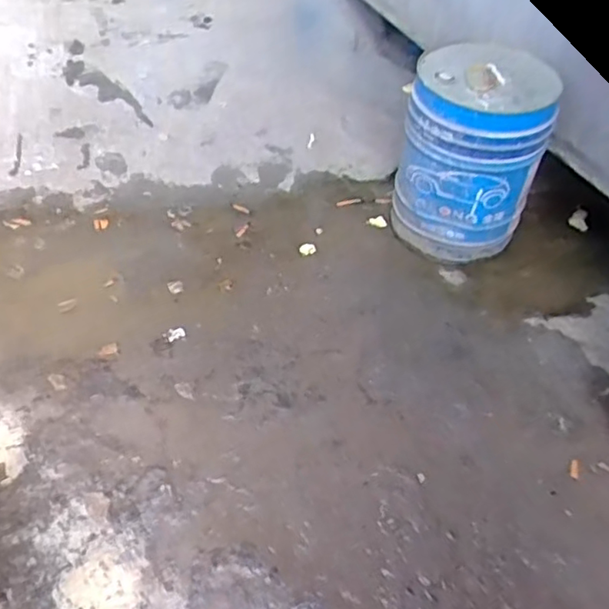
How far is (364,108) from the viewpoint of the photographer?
157.1 cm

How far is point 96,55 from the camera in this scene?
1625 mm

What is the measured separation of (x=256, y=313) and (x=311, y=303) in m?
0.106

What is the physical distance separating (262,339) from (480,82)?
594 mm

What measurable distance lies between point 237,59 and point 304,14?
12.08 inches

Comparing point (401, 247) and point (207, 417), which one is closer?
point (207, 417)

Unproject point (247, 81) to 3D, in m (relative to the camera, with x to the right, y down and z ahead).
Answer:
(-0.147, -0.578, 1.590)

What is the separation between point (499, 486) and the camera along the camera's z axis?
3.003ft

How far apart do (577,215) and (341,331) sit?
2.050 ft

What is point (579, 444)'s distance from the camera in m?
0.961

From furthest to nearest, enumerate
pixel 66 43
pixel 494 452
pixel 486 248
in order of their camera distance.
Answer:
pixel 66 43 → pixel 486 248 → pixel 494 452

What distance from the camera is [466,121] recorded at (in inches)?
40.78

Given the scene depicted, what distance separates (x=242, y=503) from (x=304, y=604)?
16.9cm

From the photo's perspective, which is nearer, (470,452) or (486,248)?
(470,452)

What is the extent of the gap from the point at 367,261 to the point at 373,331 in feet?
0.662

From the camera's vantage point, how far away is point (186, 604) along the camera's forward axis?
0.808 m

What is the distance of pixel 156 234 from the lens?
1321 millimetres

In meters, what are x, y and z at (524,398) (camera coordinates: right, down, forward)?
(0.362, 0.155, 1.009)

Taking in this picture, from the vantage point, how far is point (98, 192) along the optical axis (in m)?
1.393

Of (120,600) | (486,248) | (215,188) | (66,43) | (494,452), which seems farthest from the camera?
(66,43)

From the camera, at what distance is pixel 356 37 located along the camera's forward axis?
1805mm

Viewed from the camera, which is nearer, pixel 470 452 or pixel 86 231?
pixel 470 452

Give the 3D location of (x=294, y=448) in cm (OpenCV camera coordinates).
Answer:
(-1.5, 22.6, 96.0)
